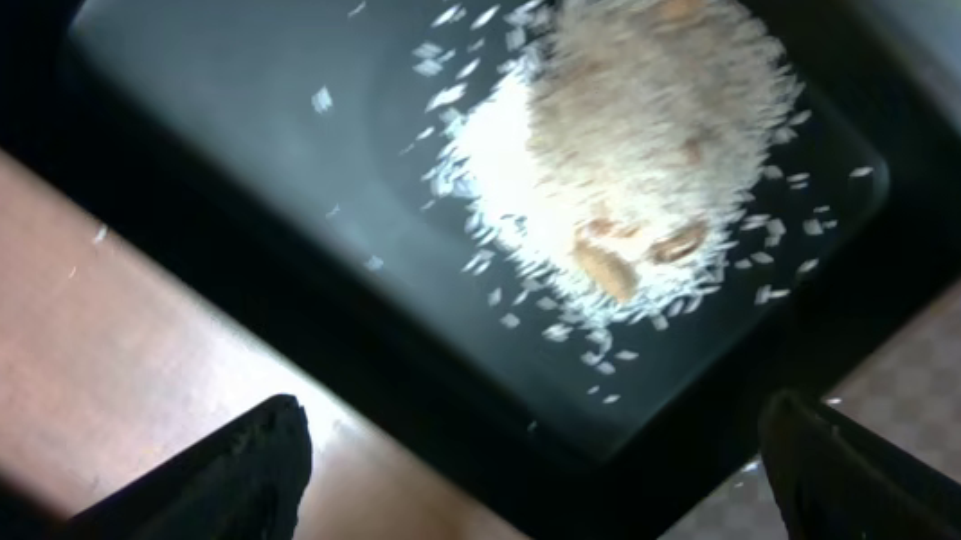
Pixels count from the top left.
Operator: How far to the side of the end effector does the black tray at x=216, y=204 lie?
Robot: Best guess: 110 mm to the left.
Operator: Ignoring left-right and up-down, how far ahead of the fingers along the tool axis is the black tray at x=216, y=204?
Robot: It's 114 mm.
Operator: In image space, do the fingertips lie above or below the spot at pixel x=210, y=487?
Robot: The fingertips appear above the spot at pixel x=210, y=487 in the frame.
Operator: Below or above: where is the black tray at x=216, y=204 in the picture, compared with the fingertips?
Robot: The black tray at x=216, y=204 appears above the fingertips in the picture.
